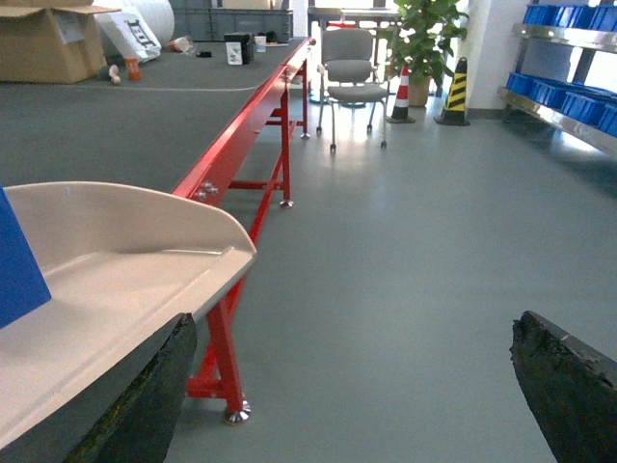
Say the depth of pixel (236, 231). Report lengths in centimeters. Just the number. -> 28.6
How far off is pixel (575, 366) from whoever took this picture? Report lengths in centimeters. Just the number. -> 7.9
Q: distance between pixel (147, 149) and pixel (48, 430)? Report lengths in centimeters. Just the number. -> 93.0
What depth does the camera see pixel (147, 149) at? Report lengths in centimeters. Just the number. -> 89.0
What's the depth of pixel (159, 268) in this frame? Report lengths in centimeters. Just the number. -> 27.7
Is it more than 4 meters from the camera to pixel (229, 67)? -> Nope.
